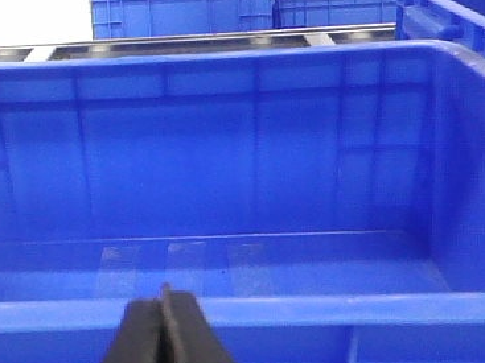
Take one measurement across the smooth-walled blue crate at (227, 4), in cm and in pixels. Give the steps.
Real size ≈ 39.4 cm
Edge pixels: (92, 14), (273, 3)
Size in pixels = sqrt((273 - 92)^2 + (14 - 3)^2) = 181 px
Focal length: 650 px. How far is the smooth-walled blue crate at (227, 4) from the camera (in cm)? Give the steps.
Distance from the camera = focal length * real size / size in pixels = 650 * 39.4 / 181 = 141.5 cm
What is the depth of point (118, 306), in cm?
20.7
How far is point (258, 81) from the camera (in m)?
0.483
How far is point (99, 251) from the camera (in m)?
0.528
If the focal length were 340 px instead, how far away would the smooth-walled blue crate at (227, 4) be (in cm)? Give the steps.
Distance from the camera = focal length * real size / size in pixels = 340 * 39.4 / 181 = 74.0 cm
